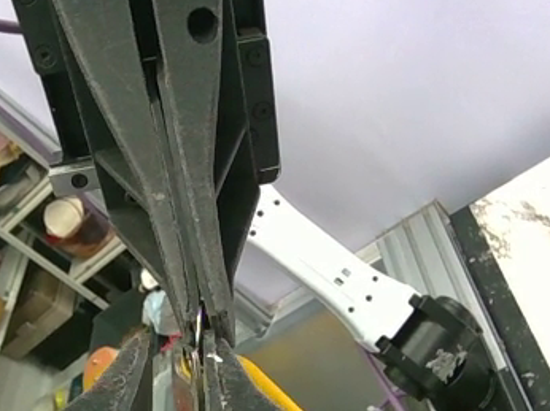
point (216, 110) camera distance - 6 in
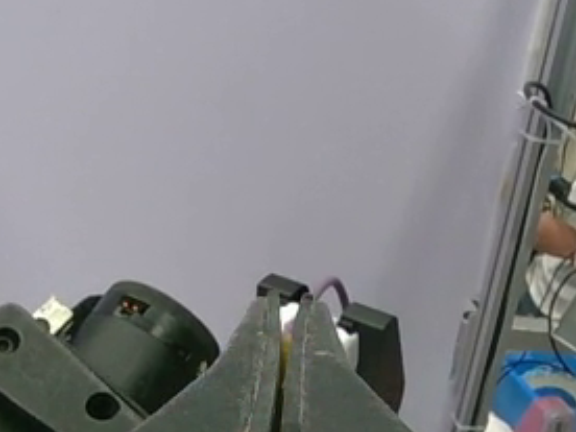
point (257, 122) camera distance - 31 in
